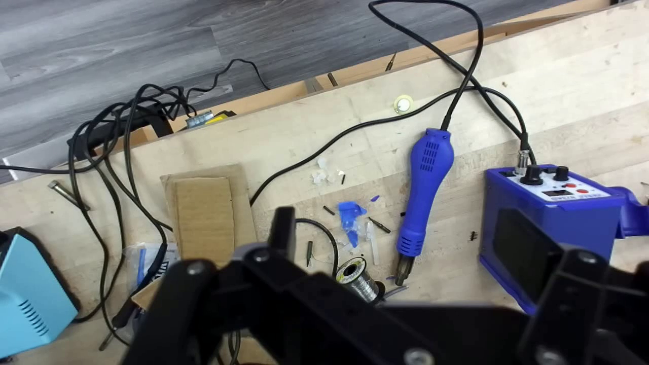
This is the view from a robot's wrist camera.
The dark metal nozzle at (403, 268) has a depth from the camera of 54.7 cm.
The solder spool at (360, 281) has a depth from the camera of 53.1 cm.
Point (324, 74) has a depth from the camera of 137.9 cm.
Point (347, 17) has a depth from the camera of 132.6 cm.
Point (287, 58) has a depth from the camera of 135.1 cm.
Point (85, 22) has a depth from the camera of 127.0 cm.
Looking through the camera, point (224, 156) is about 50.1 cm away.
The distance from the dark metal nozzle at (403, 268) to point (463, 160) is 17.9 cm.
